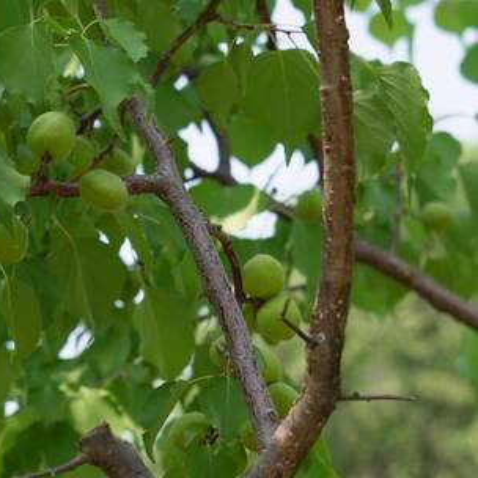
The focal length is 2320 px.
Operator: what is distance of the green fruit located at column 181, row 437 to the camera
a) 4.6ft
b) 7.5ft
Robot: a)
Operator: Depth to the thick tree branch located at column 208, row 272, please.
a) 6.4ft
b) 4.2ft
Robot: b)
Operator: Tell me the distance between the camera and the point at column 321, row 3.
a) 3.7ft
b) 2.1ft
Robot: a)
Operator: Can you tell how much farther the camera is from the point at column 109, row 345 than from the point at column 13, row 238?
a) 0.7ft
b) 1.3ft
c) 2.2ft
d) 3.8ft
Robot: c)
Operator: Is the point at column 335, row 302 less than 6ft from the camera?
a) Yes
b) No
Robot: a)
Operator: How far is the thick tree branch located at column 208, row 272 from the green fruit located at column 181, row 437? In feet, please.
Robot: 0.5ft.
